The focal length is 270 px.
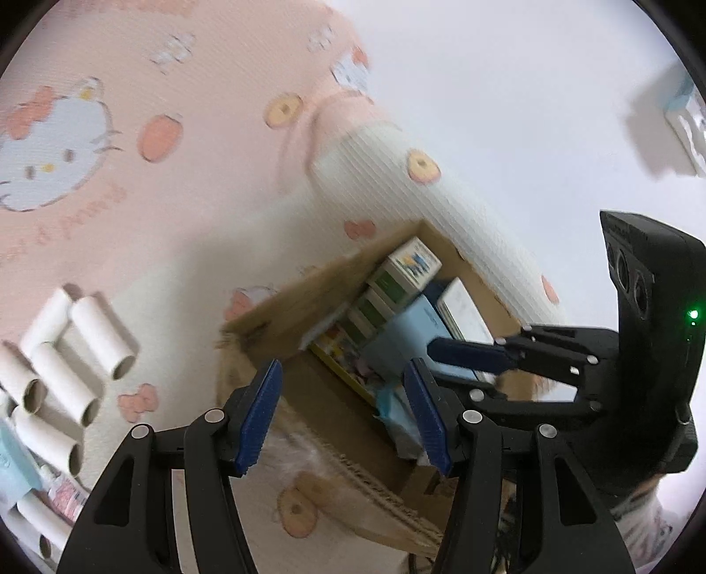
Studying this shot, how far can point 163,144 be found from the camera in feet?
0.88

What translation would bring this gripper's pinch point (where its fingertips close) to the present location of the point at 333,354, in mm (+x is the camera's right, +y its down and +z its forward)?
(-20, 47, 225)

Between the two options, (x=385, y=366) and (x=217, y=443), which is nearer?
(x=217, y=443)

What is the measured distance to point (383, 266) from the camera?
29.5 cm

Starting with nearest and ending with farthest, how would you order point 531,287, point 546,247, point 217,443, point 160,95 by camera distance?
point 217,443 → point 160,95 → point 531,287 → point 546,247

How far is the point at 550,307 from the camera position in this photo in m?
0.32

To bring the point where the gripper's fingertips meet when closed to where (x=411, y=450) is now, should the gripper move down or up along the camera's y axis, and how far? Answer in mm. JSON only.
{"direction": "down", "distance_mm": 160}

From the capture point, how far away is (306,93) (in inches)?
14.64

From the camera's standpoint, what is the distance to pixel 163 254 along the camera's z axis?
0.33 metres

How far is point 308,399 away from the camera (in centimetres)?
32.5

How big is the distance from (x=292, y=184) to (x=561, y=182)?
0.49 metres

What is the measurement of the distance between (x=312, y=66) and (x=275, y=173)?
0.21 metres

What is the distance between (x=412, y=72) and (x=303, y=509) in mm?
691

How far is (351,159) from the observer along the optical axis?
0.39 meters

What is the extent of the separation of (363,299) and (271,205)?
0.27 meters

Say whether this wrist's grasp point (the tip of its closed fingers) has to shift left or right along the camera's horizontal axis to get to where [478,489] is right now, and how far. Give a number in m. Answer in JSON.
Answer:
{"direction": "right", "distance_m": 0.031}

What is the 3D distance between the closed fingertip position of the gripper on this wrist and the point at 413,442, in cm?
22.3

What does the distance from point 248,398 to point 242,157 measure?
1.374 ft

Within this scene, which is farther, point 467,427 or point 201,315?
point 201,315

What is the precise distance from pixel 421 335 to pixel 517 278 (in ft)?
0.56

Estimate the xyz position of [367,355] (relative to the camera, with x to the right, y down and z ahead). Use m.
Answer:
(0.025, 0.084, 0.359)

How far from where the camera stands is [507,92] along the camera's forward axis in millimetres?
308

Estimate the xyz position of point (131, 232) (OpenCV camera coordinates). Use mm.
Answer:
(-309, -87, 288)

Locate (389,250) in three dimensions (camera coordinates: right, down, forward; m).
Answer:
(0.047, -0.050, 0.308)

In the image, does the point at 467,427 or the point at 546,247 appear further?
the point at 546,247

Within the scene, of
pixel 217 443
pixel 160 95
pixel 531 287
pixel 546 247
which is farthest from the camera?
pixel 546 247

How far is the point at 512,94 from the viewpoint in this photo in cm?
30.5
